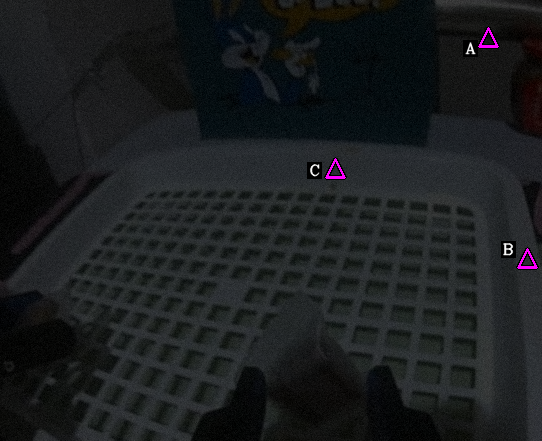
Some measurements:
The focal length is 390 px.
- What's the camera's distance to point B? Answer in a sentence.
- Its depth is about 0.158 meters.
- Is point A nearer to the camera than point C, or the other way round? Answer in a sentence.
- That's point C.
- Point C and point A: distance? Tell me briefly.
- About 0.271 meters, straight-line.
